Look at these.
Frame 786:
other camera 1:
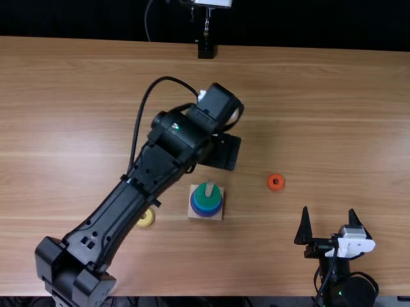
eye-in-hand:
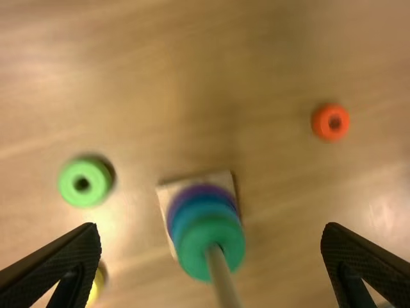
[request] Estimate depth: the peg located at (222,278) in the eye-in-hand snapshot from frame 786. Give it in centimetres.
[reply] 16.3
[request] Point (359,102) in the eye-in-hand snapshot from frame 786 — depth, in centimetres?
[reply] 31.0
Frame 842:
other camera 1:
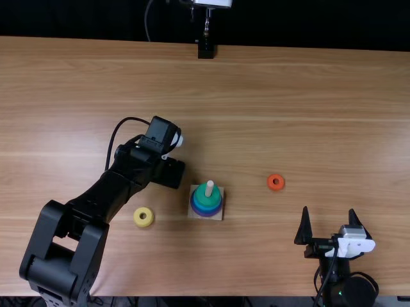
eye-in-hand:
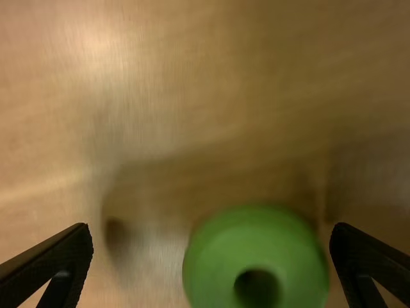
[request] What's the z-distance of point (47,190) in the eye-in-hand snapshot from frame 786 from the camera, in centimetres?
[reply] 27.0
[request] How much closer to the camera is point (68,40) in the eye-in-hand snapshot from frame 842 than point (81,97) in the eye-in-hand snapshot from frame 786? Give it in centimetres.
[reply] 17.6
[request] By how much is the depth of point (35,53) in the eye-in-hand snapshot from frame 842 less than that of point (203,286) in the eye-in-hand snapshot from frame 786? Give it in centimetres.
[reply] 22.0
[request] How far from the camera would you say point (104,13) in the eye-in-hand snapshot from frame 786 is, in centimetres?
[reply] 25.6
